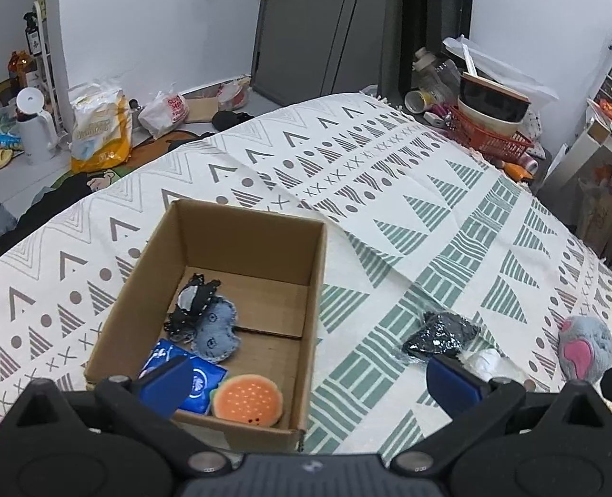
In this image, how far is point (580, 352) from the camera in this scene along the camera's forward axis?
337 millimetres

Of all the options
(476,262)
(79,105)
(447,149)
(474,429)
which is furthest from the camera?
(79,105)

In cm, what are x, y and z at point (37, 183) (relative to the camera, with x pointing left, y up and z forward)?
(99.2, 25.9, 102.4)

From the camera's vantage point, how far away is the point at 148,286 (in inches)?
11.45

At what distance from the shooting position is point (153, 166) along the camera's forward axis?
1.626 feet

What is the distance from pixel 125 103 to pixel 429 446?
1326 mm

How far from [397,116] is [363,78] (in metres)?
0.68

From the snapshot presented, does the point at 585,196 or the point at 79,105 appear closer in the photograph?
the point at 585,196

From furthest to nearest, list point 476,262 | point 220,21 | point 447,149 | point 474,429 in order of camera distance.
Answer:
point 220,21 → point 447,149 → point 476,262 → point 474,429

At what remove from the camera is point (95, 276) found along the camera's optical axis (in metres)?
0.36

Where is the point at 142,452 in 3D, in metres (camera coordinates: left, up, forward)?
(0.032, -0.039, 0.055)

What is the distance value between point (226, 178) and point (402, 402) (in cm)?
37.0

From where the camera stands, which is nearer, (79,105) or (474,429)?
(474,429)

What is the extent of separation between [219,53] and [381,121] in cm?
111.1

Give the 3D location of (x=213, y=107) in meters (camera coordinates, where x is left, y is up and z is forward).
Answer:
(0.398, 0.615, 1.423)

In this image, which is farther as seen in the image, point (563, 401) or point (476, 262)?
point (476, 262)

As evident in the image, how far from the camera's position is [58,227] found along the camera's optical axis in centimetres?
38.6

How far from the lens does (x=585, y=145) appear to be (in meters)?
0.51

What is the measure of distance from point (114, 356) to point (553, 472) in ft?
0.90

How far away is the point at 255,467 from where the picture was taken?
0.182ft

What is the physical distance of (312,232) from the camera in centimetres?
33.4

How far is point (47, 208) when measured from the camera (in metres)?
0.83

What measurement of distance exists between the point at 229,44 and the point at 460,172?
1.30m
